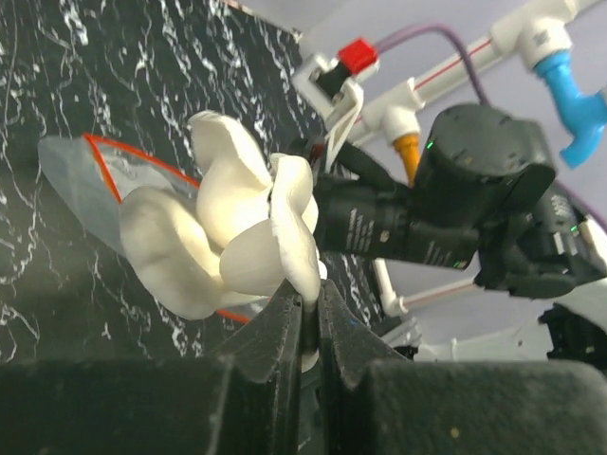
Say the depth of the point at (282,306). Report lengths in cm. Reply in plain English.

From the viewpoint of this photo, the point at (282,306) is 10.5 centimetres away.

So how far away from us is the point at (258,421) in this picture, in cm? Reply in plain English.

The point at (258,421) sits 5.1 centimetres from the camera.

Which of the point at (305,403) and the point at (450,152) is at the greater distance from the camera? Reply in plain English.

Between the point at (305,403) and the point at (450,152), the one lying at greater depth is the point at (305,403).

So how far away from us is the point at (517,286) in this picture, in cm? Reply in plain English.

The point at (517,286) is at a depth of 27.2 centimetres.

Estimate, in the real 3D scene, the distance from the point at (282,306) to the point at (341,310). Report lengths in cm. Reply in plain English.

The point at (282,306) and the point at (341,310) sit about 1.5 centimetres from each other.

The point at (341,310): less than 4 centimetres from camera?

No

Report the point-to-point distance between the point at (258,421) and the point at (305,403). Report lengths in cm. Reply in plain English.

Between the point at (258,421) and the point at (305,403), the distance is 60.2 centimetres.

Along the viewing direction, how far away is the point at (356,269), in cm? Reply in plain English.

Measured from the camera, the point at (356,269) is 83.3 centimetres away.

